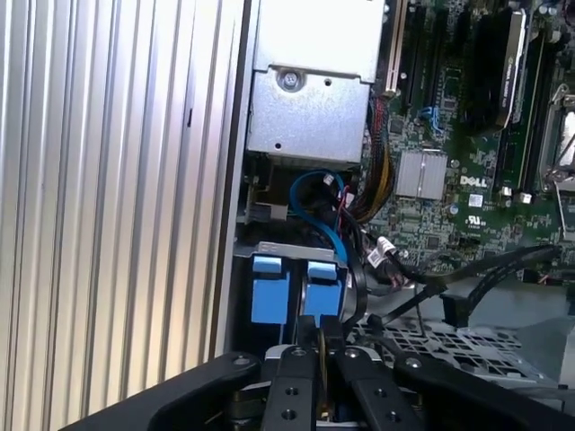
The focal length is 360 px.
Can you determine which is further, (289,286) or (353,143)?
(289,286)

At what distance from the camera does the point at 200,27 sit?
1.130ft

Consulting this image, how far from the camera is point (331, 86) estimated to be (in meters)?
0.189

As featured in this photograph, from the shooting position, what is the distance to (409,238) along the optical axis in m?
0.342

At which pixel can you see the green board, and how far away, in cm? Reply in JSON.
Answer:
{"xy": [467, 180], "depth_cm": 33.7}

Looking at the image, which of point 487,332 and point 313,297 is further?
point 487,332

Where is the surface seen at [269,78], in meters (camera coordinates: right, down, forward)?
(-0.010, -0.075, 0.188)

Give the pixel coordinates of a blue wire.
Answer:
(295,199)

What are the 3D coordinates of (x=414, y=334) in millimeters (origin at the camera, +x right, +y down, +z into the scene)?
(123, 112, 343)

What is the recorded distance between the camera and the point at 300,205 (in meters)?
0.272

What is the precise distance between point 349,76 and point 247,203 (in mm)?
91

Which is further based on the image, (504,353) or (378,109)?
(504,353)

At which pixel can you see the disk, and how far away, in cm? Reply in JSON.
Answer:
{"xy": [322, 301], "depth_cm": 20.9}

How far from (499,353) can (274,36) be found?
12.81 inches

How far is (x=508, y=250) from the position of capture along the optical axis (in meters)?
0.345

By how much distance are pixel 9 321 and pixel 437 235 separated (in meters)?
0.440

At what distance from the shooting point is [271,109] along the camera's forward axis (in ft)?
0.621

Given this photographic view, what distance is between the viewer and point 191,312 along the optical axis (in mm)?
364

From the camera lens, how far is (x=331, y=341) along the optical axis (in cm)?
13.5

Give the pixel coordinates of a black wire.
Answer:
(357, 287)

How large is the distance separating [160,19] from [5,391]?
408mm
